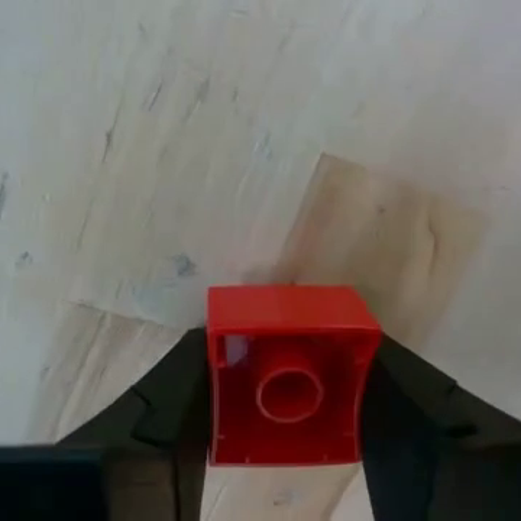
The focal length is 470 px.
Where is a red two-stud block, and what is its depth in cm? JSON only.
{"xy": [293, 333], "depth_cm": 8.6}
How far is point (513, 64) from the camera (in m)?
0.093
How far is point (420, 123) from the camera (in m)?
0.096
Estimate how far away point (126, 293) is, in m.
0.104
